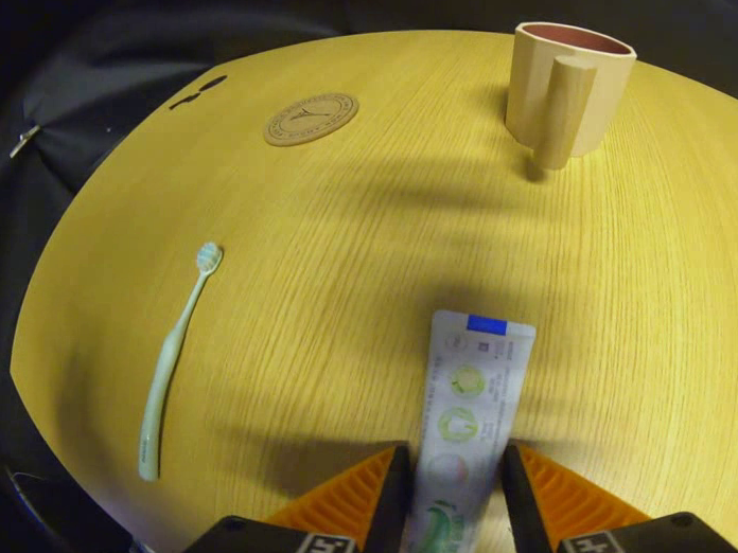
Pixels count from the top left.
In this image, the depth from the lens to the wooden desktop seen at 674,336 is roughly 12.7 centimeters.
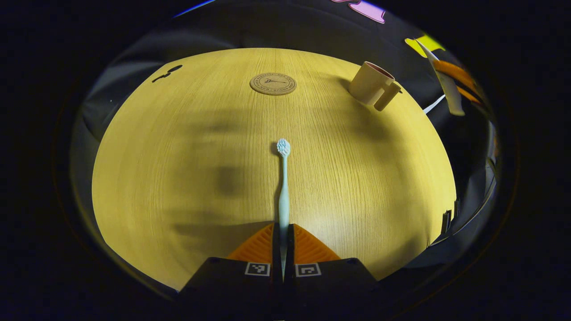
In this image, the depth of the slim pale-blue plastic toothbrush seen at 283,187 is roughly 15.3 centimeters.
